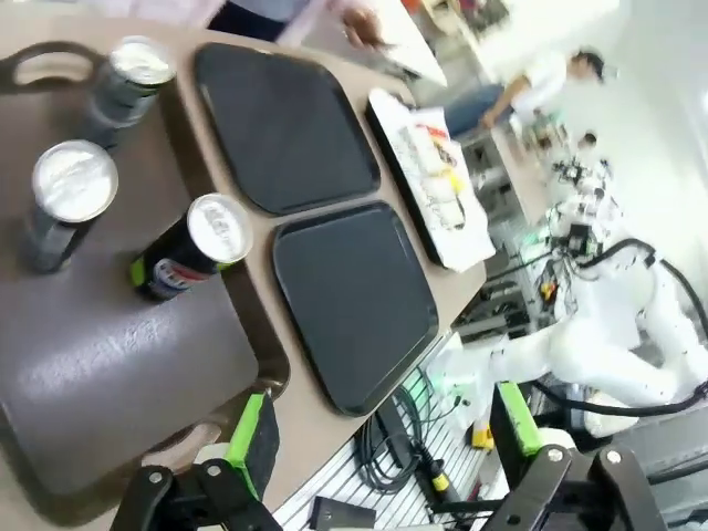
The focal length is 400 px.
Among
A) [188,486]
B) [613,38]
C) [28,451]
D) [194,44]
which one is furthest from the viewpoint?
[613,38]

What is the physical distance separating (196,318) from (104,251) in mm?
117

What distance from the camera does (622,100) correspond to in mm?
3471

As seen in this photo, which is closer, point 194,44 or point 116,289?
point 116,289

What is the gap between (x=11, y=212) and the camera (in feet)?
0.806

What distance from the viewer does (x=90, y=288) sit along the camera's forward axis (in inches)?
11.81

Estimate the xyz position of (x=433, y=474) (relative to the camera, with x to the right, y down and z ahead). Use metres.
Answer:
(0.195, 0.445, 0.806)

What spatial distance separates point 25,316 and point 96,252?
9.3 centimetres

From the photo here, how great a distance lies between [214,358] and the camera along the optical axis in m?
0.391

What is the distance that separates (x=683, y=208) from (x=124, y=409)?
5.107 meters

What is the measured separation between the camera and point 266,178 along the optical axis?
0.481 meters

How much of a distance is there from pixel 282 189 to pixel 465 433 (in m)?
0.868

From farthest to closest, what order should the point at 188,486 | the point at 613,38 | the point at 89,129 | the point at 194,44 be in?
the point at 613,38, the point at 194,44, the point at 89,129, the point at 188,486

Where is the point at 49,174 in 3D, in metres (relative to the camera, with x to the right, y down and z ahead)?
(-0.180, -0.061, 0.191)

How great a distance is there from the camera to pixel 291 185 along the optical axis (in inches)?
20.35

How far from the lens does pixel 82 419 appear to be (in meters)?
0.256

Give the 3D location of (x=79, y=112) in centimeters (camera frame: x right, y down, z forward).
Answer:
(-26.8, -16.3, 31.7)

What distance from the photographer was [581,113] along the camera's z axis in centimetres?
371.7

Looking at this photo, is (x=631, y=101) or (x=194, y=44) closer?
(x=194, y=44)

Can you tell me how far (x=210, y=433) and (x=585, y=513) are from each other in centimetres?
35.5

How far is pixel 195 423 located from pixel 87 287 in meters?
0.160

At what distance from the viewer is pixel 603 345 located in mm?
849

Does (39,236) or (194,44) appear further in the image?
(194,44)
